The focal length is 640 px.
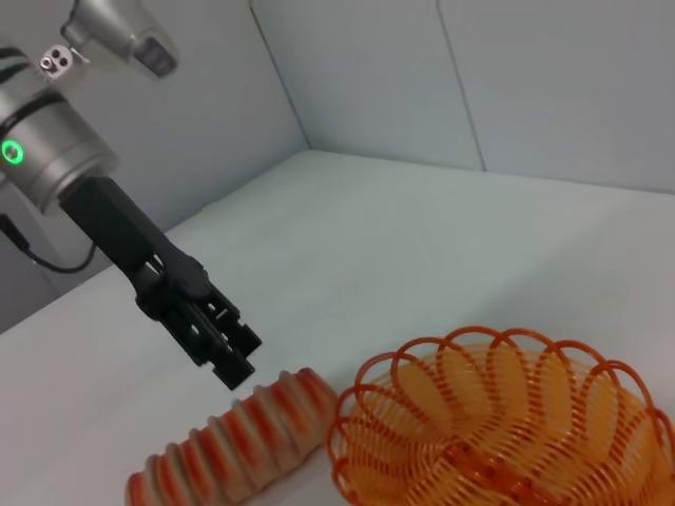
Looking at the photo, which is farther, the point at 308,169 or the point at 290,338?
the point at 308,169

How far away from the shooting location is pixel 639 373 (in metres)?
0.356

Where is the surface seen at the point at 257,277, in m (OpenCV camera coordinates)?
(-0.089, 0.024, 0.651)

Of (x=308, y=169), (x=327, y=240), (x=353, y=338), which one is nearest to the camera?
(x=353, y=338)

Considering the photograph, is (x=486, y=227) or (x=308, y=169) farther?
(x=308, y=169)

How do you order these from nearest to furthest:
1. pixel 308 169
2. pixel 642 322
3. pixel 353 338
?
pixel 642 322 < pixel 353 338 < pixel 308 169

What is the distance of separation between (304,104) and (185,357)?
438 millimetres

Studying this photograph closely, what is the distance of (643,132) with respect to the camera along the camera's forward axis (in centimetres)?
47.3

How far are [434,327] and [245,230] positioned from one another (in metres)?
0.370

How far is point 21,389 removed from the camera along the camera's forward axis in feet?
2.154

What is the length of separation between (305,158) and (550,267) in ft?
1.713

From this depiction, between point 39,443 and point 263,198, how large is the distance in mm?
409

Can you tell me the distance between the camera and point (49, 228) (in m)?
0.846

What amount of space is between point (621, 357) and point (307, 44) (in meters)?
0.563

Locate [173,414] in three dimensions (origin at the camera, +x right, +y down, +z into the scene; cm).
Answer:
(-13.6, 12.8, 51.1)

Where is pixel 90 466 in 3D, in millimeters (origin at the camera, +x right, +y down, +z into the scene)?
(-197, 164, 500)

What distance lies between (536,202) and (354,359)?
0.217 meters

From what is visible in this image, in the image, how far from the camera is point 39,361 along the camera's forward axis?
0.699 meters

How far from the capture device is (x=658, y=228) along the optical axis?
1.501 feet

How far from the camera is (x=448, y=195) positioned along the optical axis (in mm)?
633

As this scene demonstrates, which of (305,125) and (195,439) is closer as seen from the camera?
(195,439)

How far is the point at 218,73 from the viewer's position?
2.961 ft

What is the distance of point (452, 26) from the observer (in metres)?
0.567
